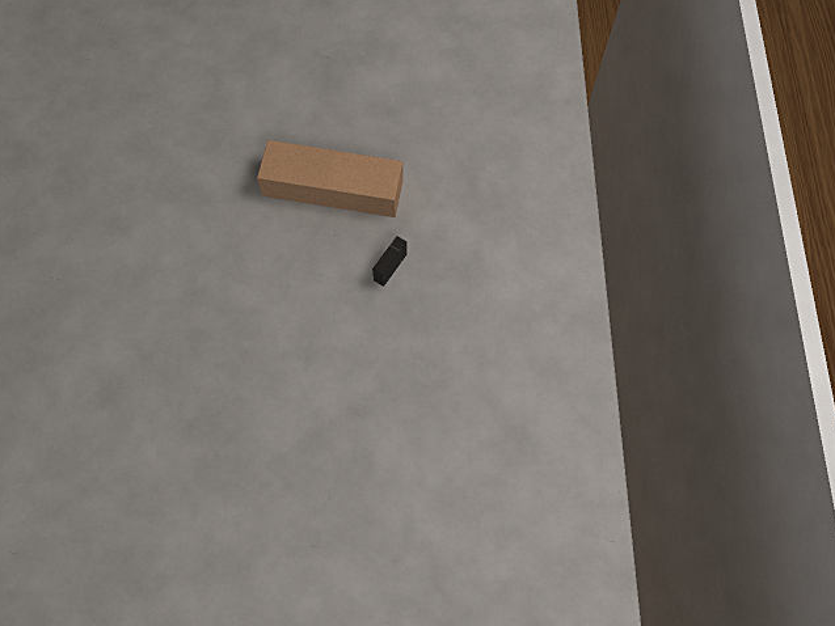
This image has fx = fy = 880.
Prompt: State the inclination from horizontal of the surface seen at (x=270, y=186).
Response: 89°.

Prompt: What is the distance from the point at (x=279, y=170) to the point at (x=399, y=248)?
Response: 7.4 inches.

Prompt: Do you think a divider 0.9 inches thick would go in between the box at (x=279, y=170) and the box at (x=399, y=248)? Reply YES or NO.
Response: YES.

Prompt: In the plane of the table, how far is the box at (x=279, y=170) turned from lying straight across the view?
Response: 10°.

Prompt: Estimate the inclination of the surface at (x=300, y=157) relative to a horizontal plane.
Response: 0°.

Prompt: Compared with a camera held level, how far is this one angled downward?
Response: 69°.

